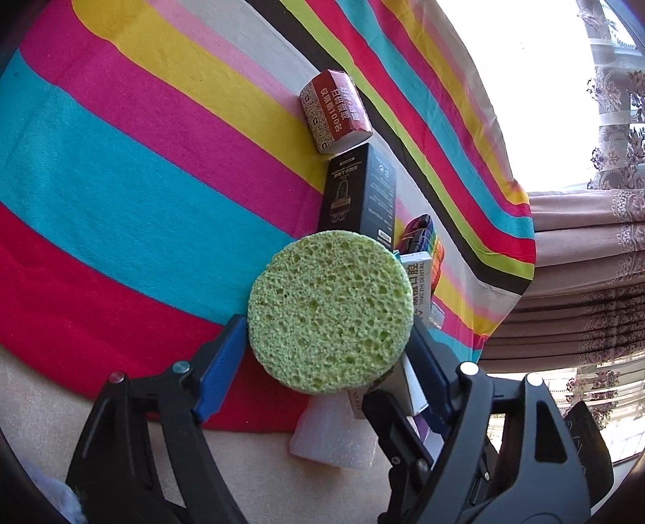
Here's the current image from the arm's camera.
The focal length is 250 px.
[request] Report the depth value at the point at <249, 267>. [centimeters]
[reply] 13.1
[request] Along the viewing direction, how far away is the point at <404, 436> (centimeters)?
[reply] 8.9
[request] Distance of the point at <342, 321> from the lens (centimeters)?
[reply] 9.9
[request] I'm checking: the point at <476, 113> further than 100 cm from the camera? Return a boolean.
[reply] false
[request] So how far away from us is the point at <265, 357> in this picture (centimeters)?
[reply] 9.7
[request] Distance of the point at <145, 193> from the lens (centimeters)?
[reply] 9.3
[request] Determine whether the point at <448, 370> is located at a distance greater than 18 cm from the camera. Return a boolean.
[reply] false
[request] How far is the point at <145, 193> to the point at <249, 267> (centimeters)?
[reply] 6.8
